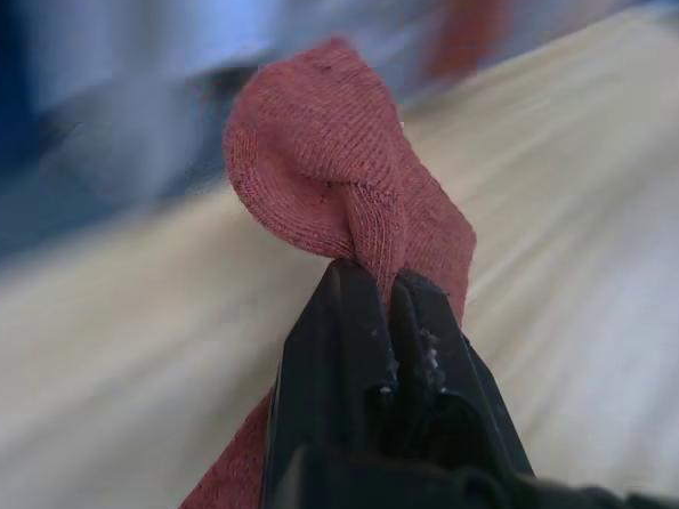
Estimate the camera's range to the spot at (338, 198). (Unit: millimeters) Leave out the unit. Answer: 94
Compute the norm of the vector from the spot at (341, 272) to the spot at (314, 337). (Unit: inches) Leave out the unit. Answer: 0.6
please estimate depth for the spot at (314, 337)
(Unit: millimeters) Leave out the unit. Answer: 71
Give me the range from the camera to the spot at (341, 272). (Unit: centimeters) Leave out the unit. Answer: 8.2
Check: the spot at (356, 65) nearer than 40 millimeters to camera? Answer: No
